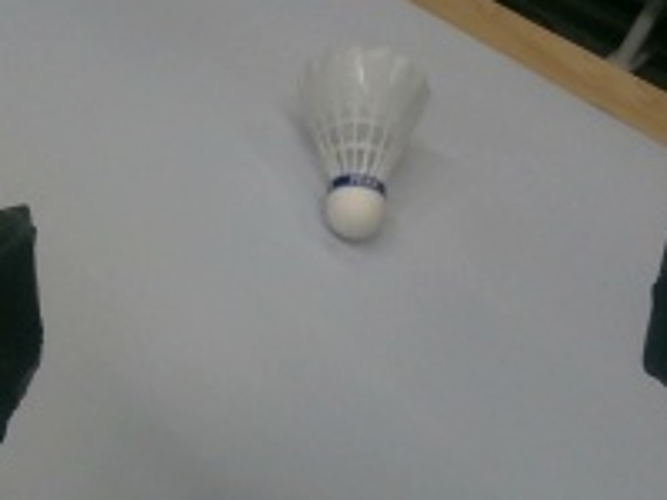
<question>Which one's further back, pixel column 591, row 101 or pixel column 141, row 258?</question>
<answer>pixel column 591, row 101</answer>
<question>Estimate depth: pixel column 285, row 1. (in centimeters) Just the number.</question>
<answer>44.3</answer>
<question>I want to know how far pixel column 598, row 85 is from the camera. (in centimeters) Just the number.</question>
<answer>49.5</answer>
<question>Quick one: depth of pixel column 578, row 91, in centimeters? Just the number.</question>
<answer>48.8</answer>
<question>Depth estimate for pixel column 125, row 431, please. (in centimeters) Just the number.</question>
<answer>23.9</answer>
